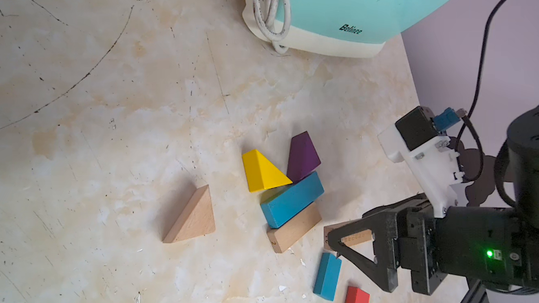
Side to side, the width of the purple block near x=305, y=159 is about 1.4 in.
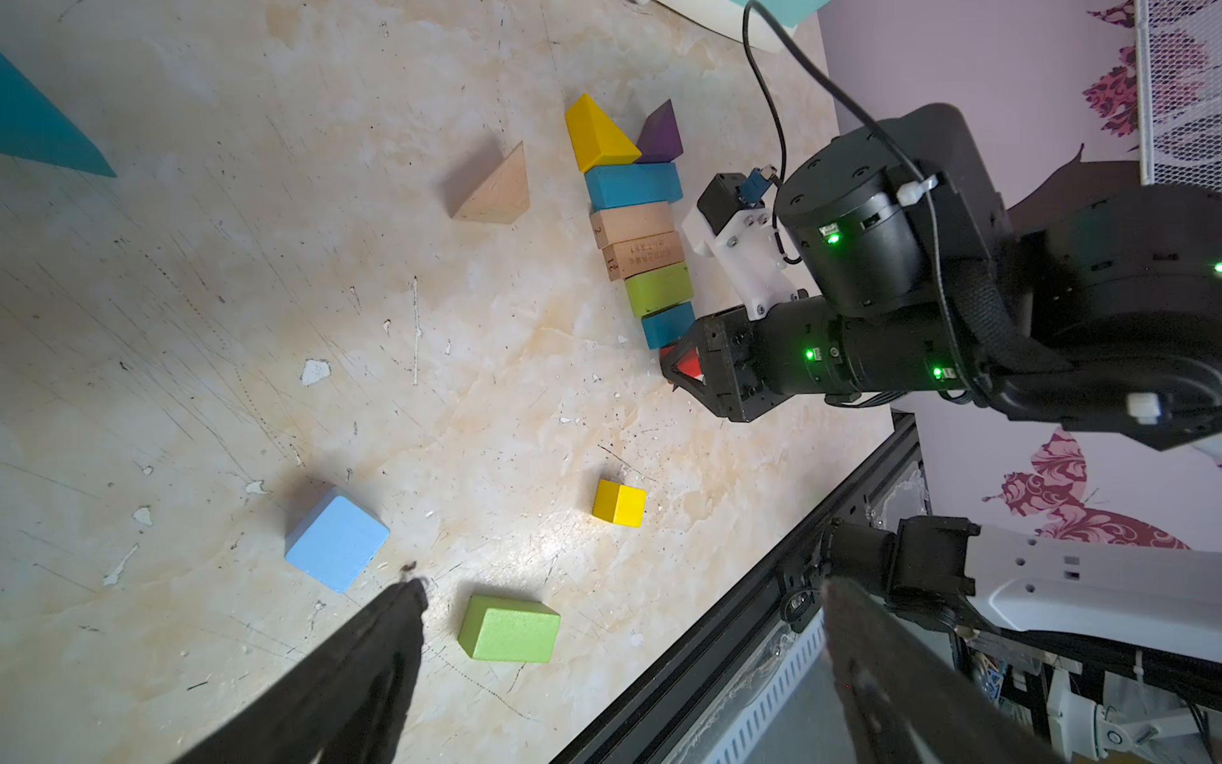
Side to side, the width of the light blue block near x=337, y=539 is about 1.3 in.
